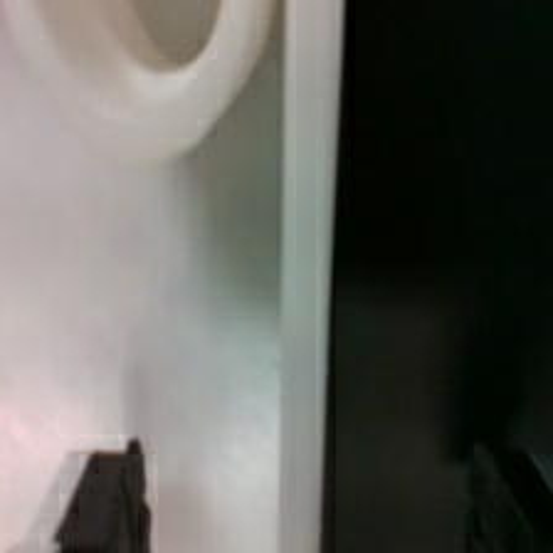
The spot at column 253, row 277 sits 8.4 cm from the camera.
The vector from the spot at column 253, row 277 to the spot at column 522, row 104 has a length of 5.6 cm.
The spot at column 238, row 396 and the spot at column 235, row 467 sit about 1.1 cm from each other.
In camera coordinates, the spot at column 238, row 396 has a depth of 9.1 cm.
